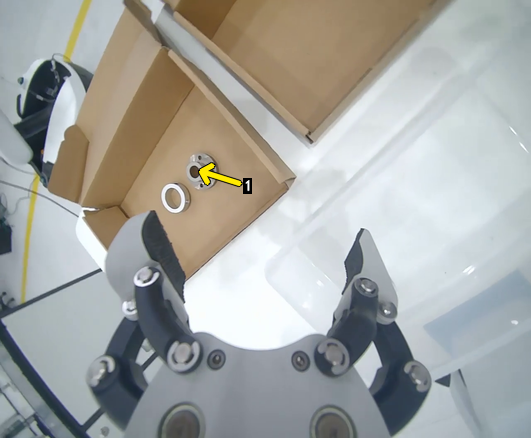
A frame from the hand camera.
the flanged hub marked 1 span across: 48 millimetres
